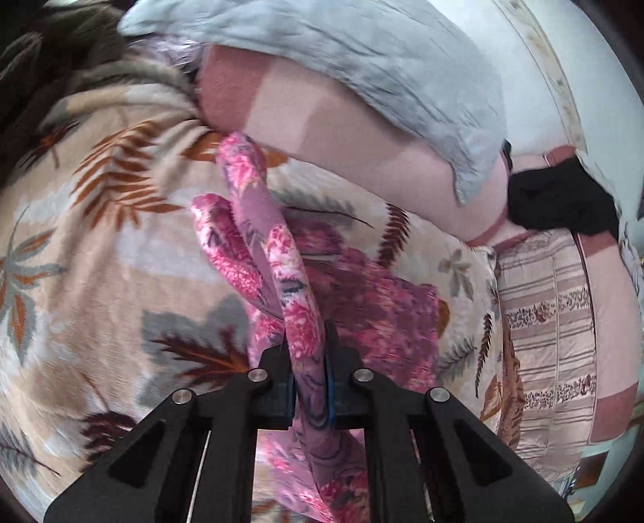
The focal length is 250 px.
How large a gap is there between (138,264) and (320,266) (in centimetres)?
18.8

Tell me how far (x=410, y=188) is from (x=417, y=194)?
0.02m

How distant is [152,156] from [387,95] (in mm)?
271

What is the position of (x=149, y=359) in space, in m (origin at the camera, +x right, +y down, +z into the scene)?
(-0.136, 0.080, 0.165)

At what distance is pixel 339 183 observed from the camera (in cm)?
37.2

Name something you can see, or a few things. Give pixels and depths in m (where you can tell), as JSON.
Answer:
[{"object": "striped quilt", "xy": [551, 322]}, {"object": "pink pillow", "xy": [342, 149], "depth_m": 0.333}, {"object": "small pink floral garment", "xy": [281, 257], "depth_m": 0.099}, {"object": "leaf-patterned blanket", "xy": [100, 225], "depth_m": 0.174}, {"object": "grey cloth", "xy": [362, 68], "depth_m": 0.184}]

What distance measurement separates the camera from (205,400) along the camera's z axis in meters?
0.07

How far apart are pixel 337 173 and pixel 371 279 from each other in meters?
0.18

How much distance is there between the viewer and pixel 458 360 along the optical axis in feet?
1.22

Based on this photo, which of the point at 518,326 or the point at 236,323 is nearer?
the point at 236,323

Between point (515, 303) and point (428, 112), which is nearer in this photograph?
point (428, 112)

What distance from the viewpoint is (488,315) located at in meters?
0.49

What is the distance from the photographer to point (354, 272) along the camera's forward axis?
0.961 feet

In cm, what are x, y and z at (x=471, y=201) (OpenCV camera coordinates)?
(32.9, -13.0, 42.4)

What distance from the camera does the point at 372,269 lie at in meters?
0.31

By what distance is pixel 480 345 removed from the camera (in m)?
0.44

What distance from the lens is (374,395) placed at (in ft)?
0.23

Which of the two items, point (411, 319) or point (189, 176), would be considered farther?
point (411, 319)
